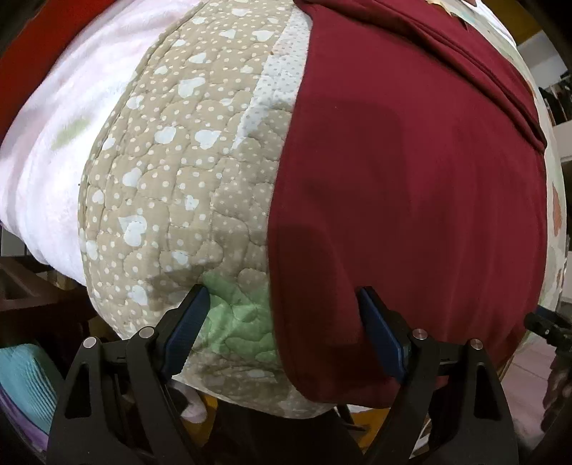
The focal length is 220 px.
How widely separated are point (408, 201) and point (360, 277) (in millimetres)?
61

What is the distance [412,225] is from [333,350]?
0.10 meters

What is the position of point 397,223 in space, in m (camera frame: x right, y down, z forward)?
(0.074, -0.007, 0.129)

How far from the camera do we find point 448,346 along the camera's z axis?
0.205 feet

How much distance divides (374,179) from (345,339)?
101mm

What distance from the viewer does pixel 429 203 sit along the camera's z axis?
13.2 centimetres

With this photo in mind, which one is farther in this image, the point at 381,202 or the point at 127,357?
the point at 381,202

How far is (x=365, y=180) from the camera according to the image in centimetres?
12.9

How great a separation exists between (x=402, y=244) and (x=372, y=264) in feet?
0.09

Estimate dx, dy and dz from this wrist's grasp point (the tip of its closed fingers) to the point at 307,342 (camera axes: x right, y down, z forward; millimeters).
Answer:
(15, 29, -11)

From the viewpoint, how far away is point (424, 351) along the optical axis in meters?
0.06

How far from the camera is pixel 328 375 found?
11.9cm

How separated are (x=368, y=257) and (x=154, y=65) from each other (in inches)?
9.26

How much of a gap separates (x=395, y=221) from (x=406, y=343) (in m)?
0.08

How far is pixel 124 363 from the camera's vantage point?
0.06 metres

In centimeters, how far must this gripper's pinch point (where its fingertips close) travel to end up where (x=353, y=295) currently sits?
4.2

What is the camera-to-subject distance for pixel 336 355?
0.12m

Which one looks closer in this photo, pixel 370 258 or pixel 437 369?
pixel 437 369

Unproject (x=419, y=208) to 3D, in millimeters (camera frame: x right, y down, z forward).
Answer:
(95, -18, 131)

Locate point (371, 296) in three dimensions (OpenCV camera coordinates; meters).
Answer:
(0.045, 0.032, 0.104)

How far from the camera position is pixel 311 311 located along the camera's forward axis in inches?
4.77

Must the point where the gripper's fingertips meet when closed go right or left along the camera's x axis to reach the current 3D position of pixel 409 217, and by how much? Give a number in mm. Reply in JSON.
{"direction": "right", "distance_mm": 85}

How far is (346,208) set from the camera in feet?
0.42

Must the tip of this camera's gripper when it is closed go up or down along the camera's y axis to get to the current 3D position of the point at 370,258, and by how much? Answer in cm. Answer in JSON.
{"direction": "up", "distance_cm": 2.0}
